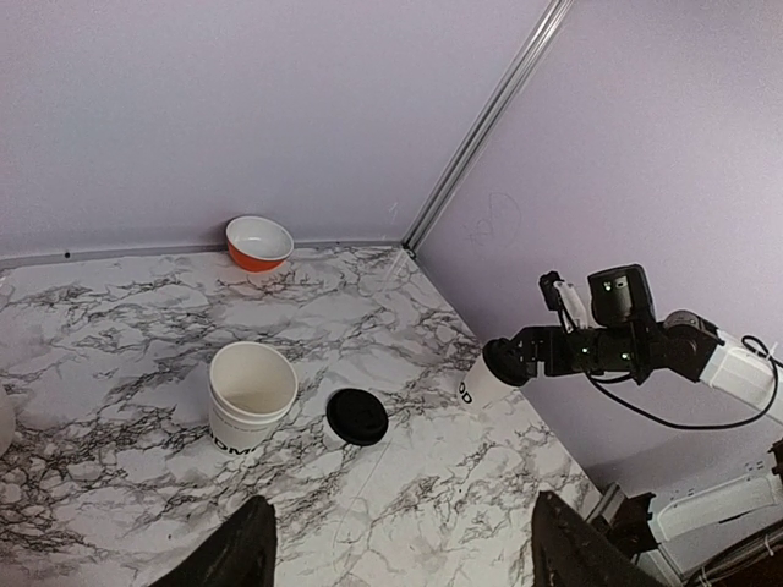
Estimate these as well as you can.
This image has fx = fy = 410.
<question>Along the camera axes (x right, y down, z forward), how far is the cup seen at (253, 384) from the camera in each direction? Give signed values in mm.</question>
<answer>-155, 89, 417</answer>
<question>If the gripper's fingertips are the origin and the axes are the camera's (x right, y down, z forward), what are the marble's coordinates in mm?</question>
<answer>-299, 135, 244</answer>
